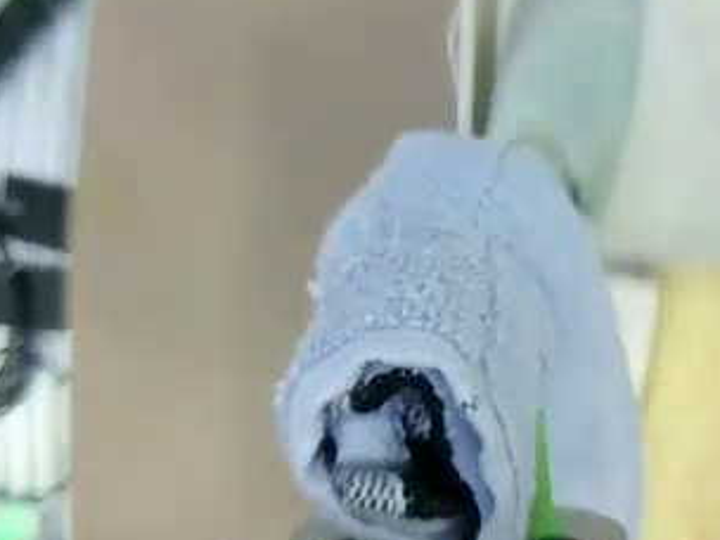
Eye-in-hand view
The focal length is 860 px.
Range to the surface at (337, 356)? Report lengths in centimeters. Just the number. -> 9.3
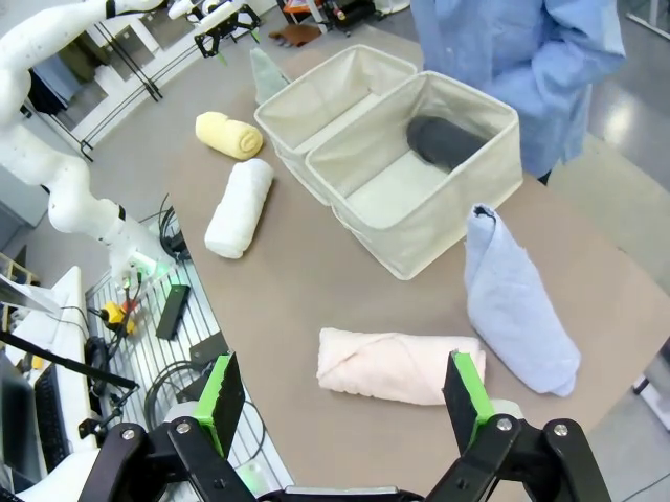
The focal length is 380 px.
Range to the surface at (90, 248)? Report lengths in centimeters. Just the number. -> 265.4
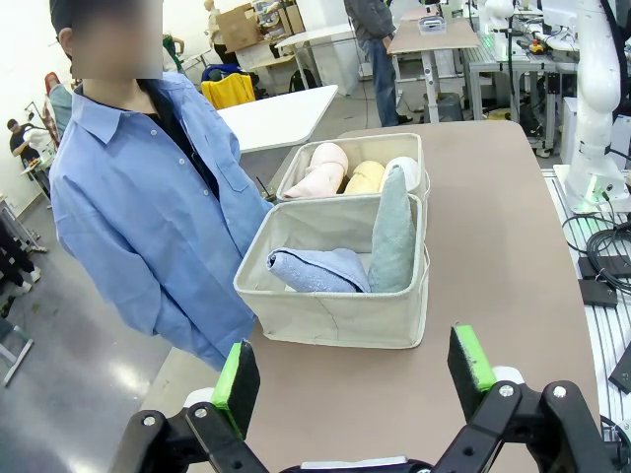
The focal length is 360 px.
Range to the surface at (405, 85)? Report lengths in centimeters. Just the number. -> 370.7
